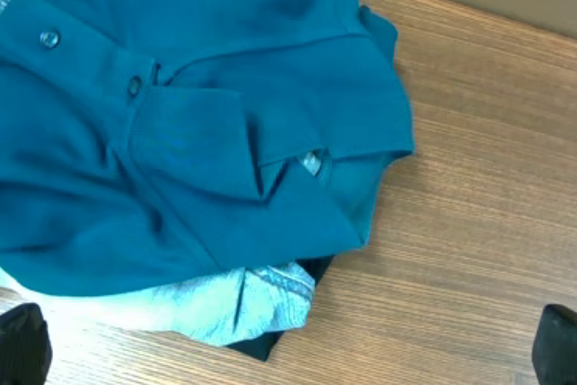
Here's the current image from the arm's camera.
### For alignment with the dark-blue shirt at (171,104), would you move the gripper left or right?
Looks like left.

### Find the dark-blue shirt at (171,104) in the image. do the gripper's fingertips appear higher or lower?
In the image, the gripper's fingertips appear lower than the dark-blue shirt at (171,104).

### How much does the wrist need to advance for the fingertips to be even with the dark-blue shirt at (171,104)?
That'd be 6.7 in.

